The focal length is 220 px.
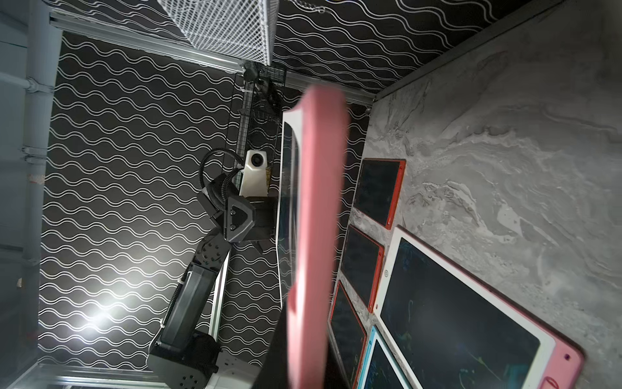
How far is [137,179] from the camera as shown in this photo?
686 millimetres

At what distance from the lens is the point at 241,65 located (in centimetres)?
66.1

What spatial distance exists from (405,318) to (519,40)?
41.1cm

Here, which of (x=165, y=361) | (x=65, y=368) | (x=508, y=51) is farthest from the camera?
(x=65, y=368)

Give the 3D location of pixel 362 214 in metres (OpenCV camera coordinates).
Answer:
(0.176, 0.065, 0.650)

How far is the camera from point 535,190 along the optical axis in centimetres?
22.7

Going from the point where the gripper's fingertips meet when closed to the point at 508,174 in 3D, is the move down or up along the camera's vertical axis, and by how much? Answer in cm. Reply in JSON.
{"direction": "up", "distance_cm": 6.9}

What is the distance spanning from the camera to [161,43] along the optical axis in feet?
2.069

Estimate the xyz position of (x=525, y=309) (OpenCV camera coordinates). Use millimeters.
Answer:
(224, 111, 219)

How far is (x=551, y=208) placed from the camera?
0.695ft

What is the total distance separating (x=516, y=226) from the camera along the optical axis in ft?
0.781

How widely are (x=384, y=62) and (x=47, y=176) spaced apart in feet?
3.276

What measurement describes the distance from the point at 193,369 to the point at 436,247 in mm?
504

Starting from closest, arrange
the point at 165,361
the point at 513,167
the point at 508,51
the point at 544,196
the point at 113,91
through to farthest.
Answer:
the point at 544,196 → the point at 513,167 → the point at 508,51 → the point at 165,361 → the point at 113,91

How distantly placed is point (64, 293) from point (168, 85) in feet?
2.330

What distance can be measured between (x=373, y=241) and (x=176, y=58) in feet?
2.460

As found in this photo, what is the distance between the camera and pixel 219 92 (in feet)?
2.235

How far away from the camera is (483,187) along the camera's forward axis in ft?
0.928

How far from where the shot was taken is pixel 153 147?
2.230 ft

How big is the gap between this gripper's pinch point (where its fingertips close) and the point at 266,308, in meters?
0.791

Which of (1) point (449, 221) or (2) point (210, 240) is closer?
(1) point (449, 221)

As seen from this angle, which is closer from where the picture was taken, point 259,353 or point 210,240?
point 210,240

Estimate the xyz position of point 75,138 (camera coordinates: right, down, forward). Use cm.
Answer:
(-68.1, -14.6, 65.2)

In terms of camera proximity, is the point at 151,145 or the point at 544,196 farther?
the point at 151,145

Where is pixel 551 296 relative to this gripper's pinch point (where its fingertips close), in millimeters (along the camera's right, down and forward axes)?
(229, 40, 106)

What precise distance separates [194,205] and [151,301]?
347 millimetres

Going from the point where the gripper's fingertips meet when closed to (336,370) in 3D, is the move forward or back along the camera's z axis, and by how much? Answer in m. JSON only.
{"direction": "back", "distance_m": 0.030}
